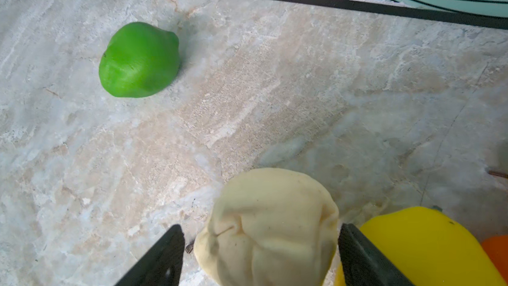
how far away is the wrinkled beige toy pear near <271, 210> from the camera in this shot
Roughly 0.09 meters.

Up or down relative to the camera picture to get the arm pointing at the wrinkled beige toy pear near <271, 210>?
Up.

